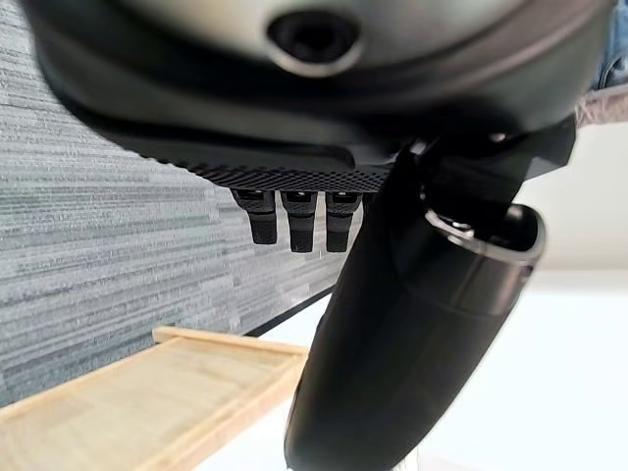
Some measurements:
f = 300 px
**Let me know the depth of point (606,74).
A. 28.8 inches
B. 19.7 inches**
B

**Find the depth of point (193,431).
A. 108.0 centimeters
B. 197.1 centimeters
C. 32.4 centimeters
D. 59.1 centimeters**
C

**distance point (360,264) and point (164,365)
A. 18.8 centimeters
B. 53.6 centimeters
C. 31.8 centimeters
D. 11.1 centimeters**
B

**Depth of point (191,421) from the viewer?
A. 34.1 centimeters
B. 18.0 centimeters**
A

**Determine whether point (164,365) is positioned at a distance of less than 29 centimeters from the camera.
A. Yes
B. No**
B

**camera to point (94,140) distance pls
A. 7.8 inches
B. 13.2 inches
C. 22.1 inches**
C

